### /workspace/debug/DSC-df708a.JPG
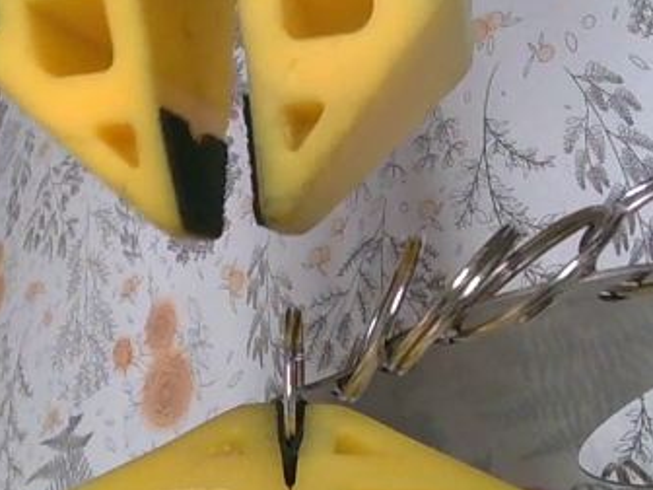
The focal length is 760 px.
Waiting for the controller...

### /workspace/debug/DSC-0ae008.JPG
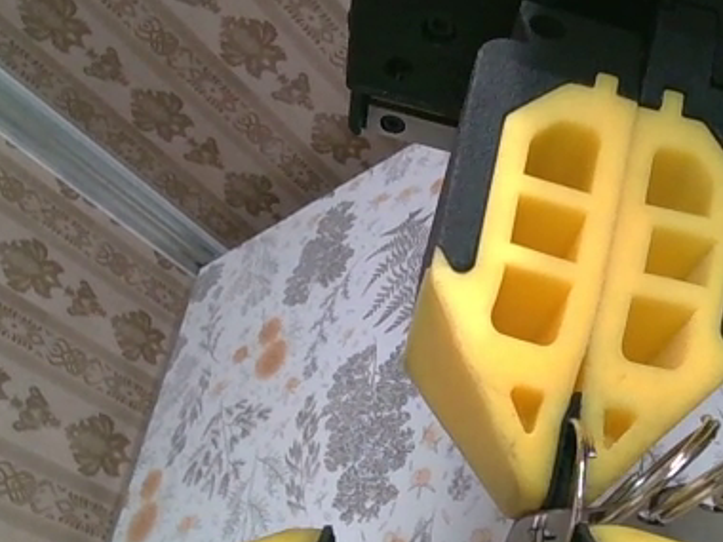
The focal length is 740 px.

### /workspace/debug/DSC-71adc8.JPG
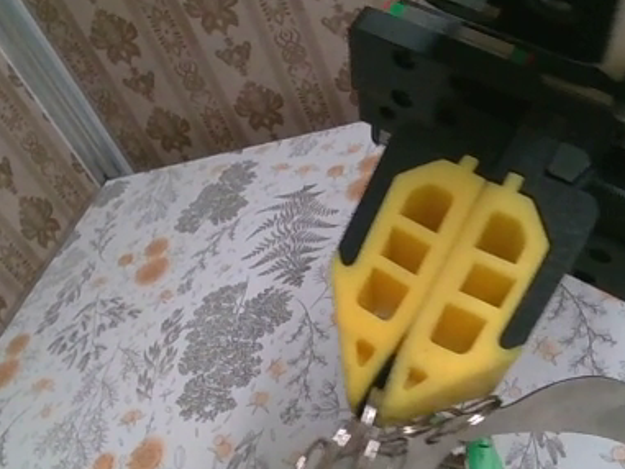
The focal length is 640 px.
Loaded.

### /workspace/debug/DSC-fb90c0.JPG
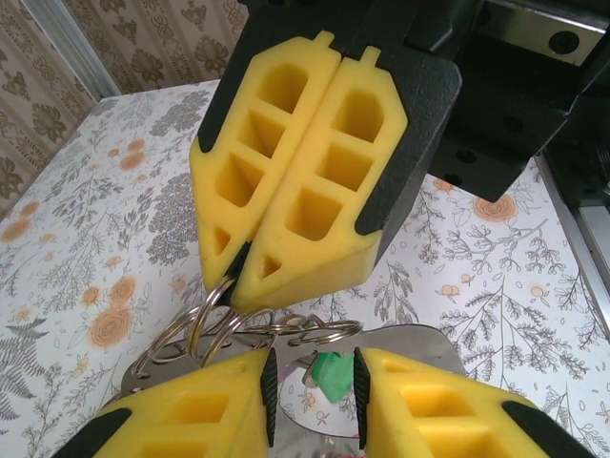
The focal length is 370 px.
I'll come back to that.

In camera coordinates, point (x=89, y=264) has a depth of 43.5 cm.
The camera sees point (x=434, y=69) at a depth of 7.6 cm.
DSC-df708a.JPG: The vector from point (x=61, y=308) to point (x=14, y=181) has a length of 18.1 cm.
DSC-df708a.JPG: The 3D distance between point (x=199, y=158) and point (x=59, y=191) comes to 55.3 cm.
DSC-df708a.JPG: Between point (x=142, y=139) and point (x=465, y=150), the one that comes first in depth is point (x=142, y=139).
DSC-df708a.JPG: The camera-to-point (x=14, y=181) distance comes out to 67.5 cm.
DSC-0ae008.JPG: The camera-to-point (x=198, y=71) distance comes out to 79.6 cm.
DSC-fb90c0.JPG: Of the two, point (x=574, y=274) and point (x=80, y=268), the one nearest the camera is point (x=574, y=274).
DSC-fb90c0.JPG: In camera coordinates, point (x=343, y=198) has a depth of 7.9 cm.
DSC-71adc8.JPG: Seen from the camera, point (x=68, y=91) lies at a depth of 86.9 cm.
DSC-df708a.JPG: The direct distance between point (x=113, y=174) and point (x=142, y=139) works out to 0.6 cm.
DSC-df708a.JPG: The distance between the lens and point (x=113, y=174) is 9.1 cm.
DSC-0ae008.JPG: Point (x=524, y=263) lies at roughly 10.6 cm from the camera.
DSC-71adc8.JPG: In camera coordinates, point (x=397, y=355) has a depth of 15.0 cm.
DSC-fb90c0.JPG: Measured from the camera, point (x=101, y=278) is 41.7 cm away.
